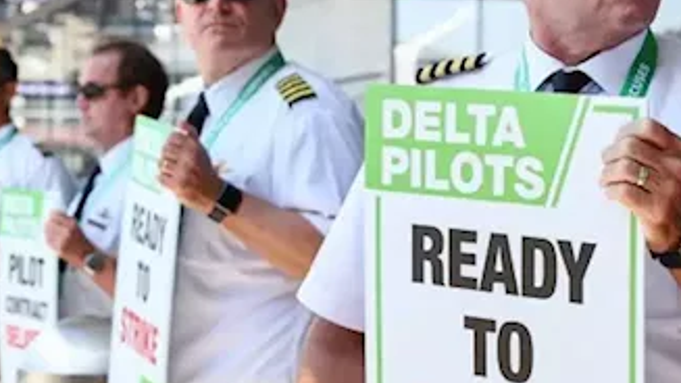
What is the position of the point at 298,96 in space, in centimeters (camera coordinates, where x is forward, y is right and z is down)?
(314, -7, -17)

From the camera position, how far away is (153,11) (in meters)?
16.0

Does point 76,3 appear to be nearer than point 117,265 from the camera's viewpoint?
No

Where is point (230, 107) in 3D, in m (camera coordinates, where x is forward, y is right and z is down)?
(3.25, -0.20, -0.15)

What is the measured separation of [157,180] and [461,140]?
4.32 ft

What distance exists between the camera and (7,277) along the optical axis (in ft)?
13.3

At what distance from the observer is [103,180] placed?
403cm

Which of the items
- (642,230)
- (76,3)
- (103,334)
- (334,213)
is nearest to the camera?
(642,230)

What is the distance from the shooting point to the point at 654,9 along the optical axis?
1.87 m

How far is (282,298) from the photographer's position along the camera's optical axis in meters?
3.19

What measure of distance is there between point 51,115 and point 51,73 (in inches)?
17.9

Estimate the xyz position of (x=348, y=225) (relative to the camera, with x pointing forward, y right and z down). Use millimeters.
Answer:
(2026, 9, 39)

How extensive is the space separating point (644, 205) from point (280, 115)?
1585mm

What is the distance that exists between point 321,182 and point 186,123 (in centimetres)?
32

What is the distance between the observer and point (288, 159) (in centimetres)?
310

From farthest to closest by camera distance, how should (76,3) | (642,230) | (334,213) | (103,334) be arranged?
(76,3) → (103,334) → (334,213) → (642,230)

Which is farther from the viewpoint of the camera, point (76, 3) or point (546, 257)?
point (76, 3)

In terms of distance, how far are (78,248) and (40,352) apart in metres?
0.24

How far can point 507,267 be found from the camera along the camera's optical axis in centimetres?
175

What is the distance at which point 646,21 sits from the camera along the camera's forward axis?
188 centimetres

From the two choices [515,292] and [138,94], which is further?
[138,94]

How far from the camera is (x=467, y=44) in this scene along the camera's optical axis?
1092 cm

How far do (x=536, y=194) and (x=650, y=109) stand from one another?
249mm
